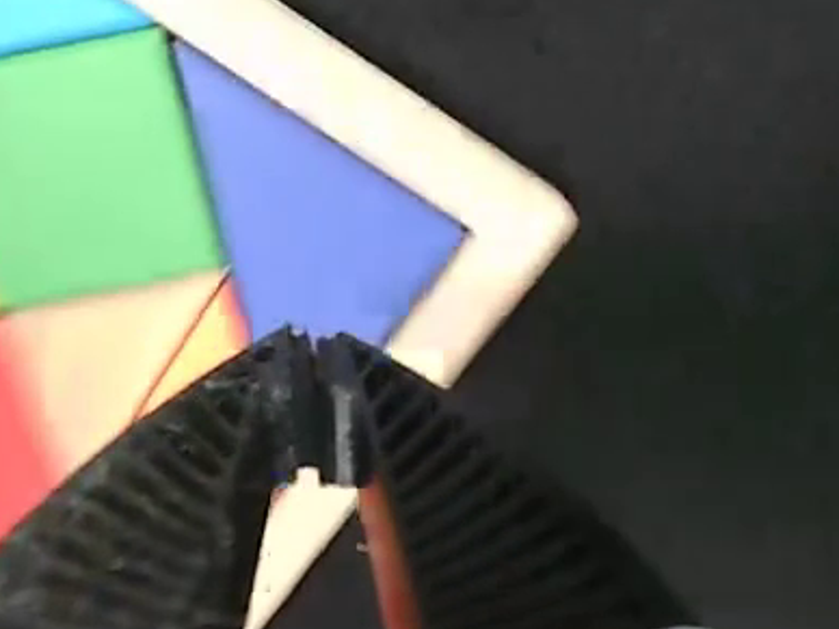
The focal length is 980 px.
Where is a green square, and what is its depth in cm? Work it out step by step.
Pixel: (68, 143)
Edges: (40, 53), (101, 290)
Apparent size = √((101 − 40)² + (290 − 53)²) = 245 px
Physical size ≈ 3.6 cm
Distance from the camera = focal length × physical size / apparent size = 980 × 3.6 / 245 = 14.4 cm
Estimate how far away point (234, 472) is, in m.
0.10
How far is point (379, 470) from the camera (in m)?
0.10
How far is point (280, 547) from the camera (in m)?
0.17
